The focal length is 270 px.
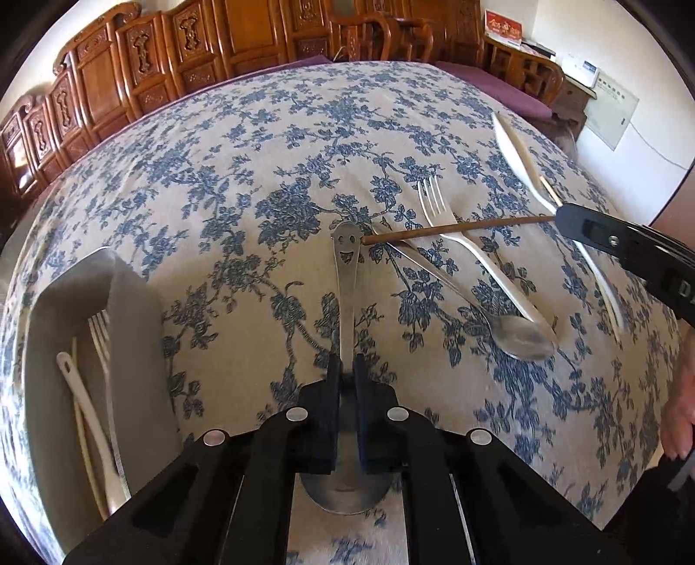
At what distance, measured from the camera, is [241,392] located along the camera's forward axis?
0.130 metres

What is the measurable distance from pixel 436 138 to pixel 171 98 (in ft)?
3.788

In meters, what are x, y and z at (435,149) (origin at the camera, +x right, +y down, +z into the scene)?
(0.091, -0.150, 0.234)

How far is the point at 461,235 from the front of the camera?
0.174 meters

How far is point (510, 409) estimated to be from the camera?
0.402ft

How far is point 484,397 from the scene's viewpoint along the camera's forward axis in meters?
0.127

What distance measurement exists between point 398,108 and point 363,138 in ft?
0.351

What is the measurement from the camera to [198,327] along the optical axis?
0.147 meters

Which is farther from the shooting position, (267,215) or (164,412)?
(267,215)

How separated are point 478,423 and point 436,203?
0.520 feet

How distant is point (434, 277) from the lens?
16.3 centimetres

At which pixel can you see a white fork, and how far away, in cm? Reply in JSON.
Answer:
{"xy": [478, 257], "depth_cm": 16.3}

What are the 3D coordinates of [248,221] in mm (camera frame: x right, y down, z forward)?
(-74, -56, 187)

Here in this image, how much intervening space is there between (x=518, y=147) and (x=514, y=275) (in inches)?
3.53

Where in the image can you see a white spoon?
(82, 391)

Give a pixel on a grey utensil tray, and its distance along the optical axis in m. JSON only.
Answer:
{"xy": [130, 304], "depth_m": 0.112}

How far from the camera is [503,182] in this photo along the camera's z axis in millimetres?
214

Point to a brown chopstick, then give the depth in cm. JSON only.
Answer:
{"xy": [456, 228], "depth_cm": 17.7}

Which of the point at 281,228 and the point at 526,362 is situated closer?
the point at 526,362

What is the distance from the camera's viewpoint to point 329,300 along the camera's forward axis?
0.155m

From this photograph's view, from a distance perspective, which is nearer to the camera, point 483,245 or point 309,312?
point 309,312
